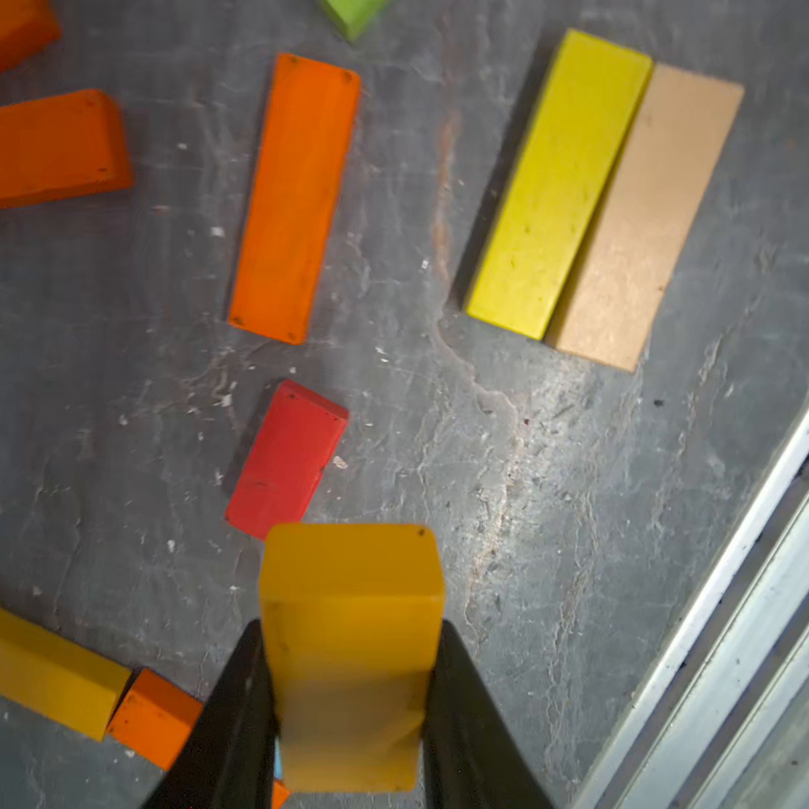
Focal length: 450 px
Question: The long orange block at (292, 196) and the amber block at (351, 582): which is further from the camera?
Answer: the long orange block

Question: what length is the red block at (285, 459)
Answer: 61 mm

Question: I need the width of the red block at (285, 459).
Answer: 29 mm

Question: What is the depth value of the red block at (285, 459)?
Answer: 177 mm

